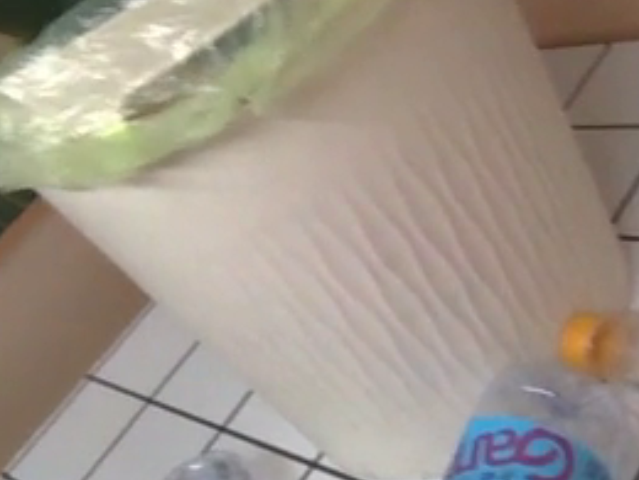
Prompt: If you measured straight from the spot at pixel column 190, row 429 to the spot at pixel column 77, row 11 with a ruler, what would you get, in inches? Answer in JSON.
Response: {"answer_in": 15.5}

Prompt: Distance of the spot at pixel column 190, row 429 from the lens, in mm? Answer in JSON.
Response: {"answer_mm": 679}

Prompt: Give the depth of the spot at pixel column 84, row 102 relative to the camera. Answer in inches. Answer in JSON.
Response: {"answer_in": 14.0}

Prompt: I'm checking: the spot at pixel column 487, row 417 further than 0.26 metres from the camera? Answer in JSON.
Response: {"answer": true}

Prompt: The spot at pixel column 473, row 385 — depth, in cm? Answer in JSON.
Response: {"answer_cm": 46.7}

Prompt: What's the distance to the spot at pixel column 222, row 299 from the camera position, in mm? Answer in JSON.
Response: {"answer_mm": 436}

